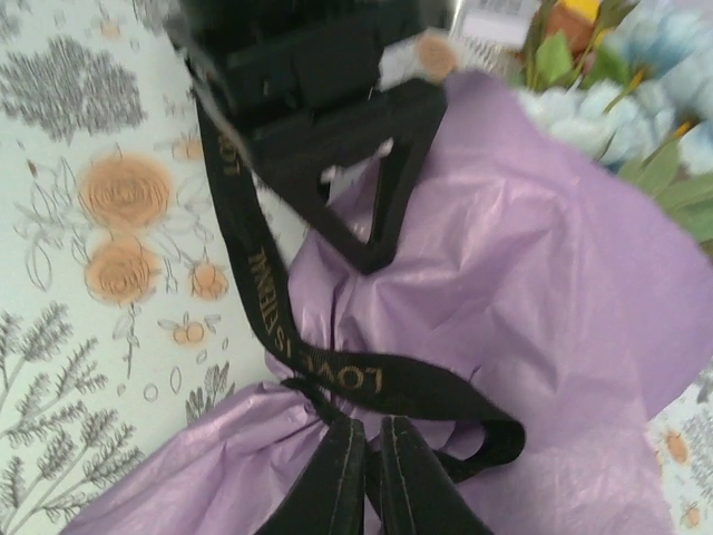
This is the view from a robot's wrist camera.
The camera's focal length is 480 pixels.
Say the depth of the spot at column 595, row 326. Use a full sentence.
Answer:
The range from the camera to the spot at column 595, row 326 is 8.0 in.
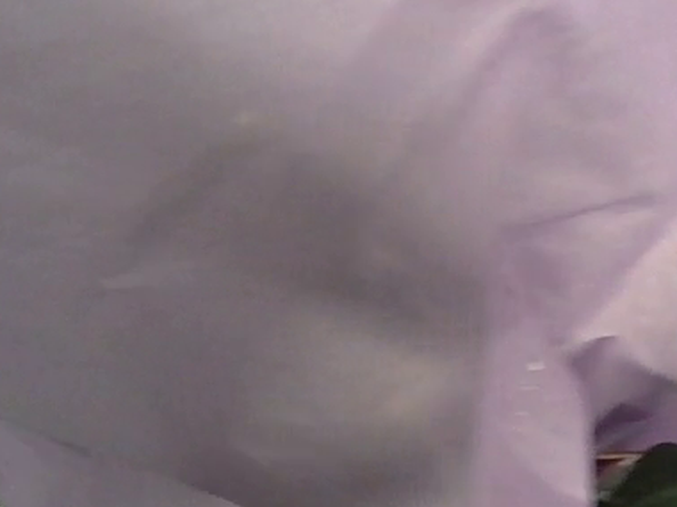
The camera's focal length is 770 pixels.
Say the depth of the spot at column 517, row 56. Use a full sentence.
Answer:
The range from the camera to the spot at column 517, row 56 is 3.7 in.
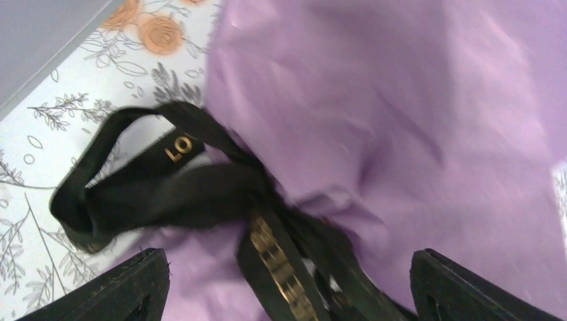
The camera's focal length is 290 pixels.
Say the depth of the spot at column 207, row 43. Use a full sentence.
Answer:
The range from the camera to the spot at column 207, row 43 is 7.8 in.
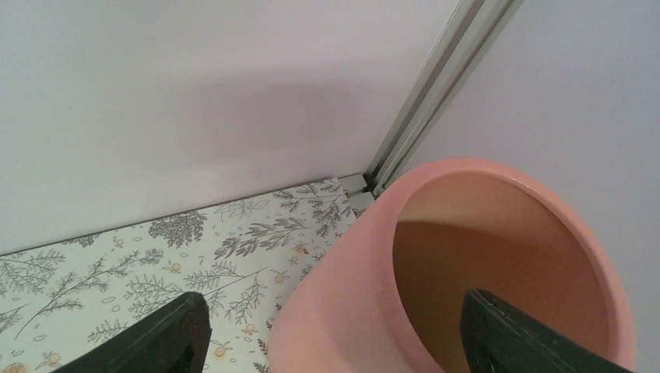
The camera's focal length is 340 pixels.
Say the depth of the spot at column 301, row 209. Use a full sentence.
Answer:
The range from the camera to the spot at column 301, row 209 is 16.0 in.
